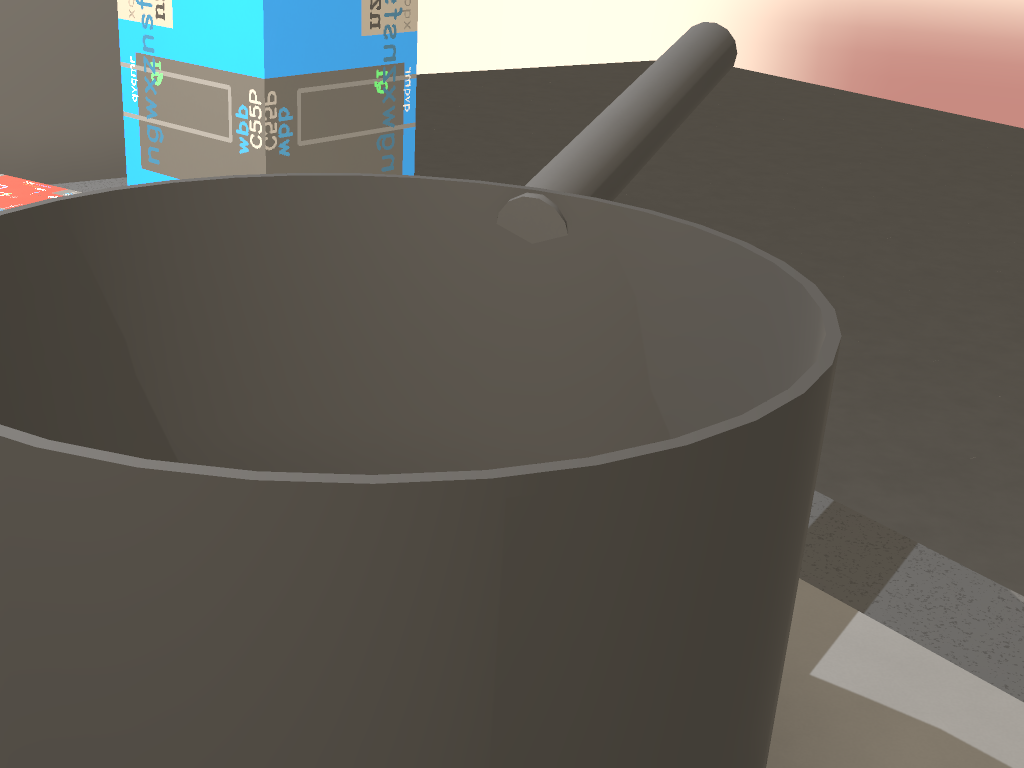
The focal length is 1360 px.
Find the depth of point column 310, row 45.

About 0.421 meters.

Work out how far point column 533, row 226 is from the camera's viewpoint.

About 0.375 meters.

What's the camera depth reading for point column 168, row 234?

About 0.364 meters.

Point column 132, row 746 vs point column 398, row 347, which is nearer the lens?

Point column 132, row 746.

Depth to point column 210, row 302, please.

About 0.377 meters.

